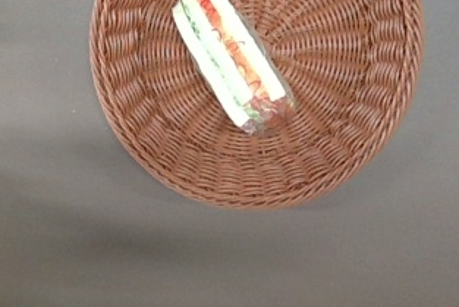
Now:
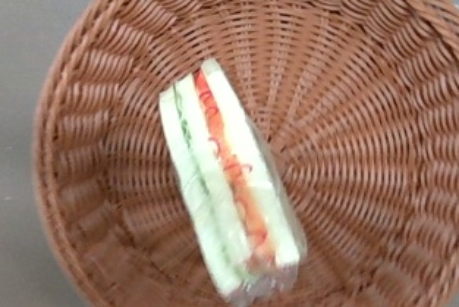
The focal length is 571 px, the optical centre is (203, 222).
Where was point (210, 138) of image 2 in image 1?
[213, 29]
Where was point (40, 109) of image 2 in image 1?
[92, 32]
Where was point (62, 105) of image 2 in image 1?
[106, 27]
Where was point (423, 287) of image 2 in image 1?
[382, 114]
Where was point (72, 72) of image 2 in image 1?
[110, 2]
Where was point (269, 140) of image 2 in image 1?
[255, 27]
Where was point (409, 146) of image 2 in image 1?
[358, 14]
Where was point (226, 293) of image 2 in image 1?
[240, 125]
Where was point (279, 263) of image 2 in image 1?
[272, 98]
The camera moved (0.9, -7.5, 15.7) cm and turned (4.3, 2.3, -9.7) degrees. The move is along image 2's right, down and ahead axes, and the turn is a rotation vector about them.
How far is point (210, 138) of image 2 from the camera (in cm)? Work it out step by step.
In image 1: (213, 29)
Lens distortion: small
With the camera's turn undone = (213, 29) rotated by (-4.3, -2.3, 9.7) degrees = (218, 78)
Disparity in y = 78 - 138 = -60 px
Pixels from centre = 78 - 222 = -144 px
Depth = (focal length * move down - pixels from centre * move ahead) / disparity = (571 * (-7.5) - (-144) * 15.7) / (-60) = (-4282.5 - (-2260.8)) / (-60) = -2021.7 / (-60) = 33.7 cm
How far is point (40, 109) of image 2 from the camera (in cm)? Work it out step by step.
In image 1: (92, 32)
Lens distortion: small
With the camera's turn undone = (92, 32) rotated by (-4.3, -2.3, 9.7) degrees = (101, 60)
Disparity in x = 101 - 40 = 61 px
Pixels from centre = 101 - 203 = -102 px
Depth = (focal length * move right - pixels from centre * move ahead) / disparity = (571 * 0.9 - (-102) * 15.7) / 61 = (513.9 - (-1601.4)) / 61 = 2115.3 / 61 = 34.7 cm
